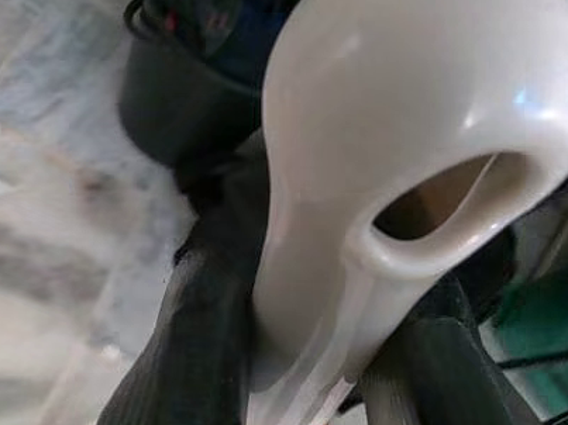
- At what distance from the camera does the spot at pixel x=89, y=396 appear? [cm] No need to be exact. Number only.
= 72
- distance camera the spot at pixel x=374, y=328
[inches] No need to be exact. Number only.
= 3
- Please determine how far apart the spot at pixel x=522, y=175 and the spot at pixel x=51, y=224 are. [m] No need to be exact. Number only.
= 0.83
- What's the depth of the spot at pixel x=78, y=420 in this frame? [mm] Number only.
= 699
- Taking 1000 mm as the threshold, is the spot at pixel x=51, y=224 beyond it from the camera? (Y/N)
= N
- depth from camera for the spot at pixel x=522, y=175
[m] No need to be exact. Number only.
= 0.06
